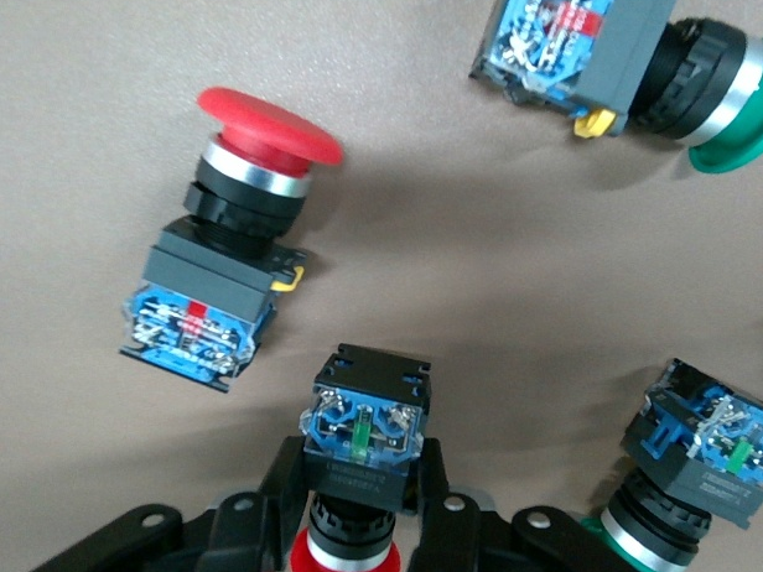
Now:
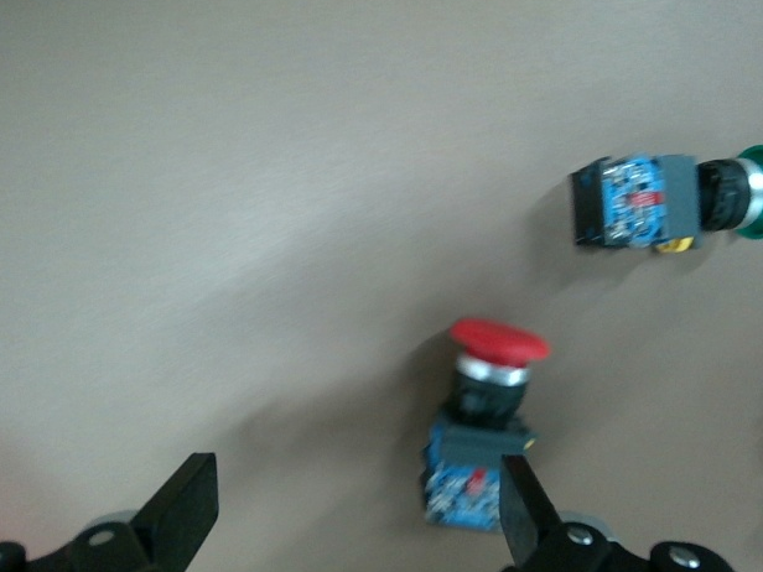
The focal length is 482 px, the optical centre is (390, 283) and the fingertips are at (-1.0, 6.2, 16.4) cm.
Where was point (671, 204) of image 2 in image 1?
[607, 42]
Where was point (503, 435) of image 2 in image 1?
[245, 263]
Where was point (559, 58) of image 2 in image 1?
out of view
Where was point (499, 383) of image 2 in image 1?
[255, 185]
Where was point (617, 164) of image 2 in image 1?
out of view
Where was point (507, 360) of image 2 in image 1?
[273, 157]
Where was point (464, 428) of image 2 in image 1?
[186, 242]
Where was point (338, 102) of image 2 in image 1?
out of view
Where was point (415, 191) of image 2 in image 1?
out of view
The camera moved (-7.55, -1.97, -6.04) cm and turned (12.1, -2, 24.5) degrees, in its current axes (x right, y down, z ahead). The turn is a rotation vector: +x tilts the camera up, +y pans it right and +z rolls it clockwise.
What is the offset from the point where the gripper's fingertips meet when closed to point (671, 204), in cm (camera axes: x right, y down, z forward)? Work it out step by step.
Same point in image 1: (607, 42)
Lens distortion: small
With the camera's turn undone = (607, 42) rotated by (-12.1, 2, -24.5) degrees = (516, 90)
Parallax in x = 516 − 671 = -155 px
Pixels from centre = 516 − 390 = 126 px
Depth = (focal length × move right − pixels from centre × move ahead) / parallax = (482 × (-7.55) − 126 × (-6.04)) / (-155) = (-3639.1 − (-761.04)) / (-155) = -2878.06 / (-155) = 18.6 cm
Right of the camera ≈ 11.0 cm
Down from the camera ≈ -3.1 cm
Offset = (right, down, depth) − fingertips = (11.0, -3.1, 18.6) − (-1.0, 6.2, 16.4) = (12.0, -9.3, 2.2) cm
Between the fingers? no
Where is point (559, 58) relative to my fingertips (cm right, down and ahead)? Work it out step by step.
Same point in image 1: out of view, so can't triangulate
Depth by eye ≈ 20.9 cm
Right of the camera ≈ 7.4 cm
Down from the camera ≈ -9.9 cm
Offset = (right, down, depth) − fingertips = (7.4, -9.9, 20.9) − (-1.0, 6.2, 16.4) = (8.4, -16.1, 4.5) cm
Between the fingers? no
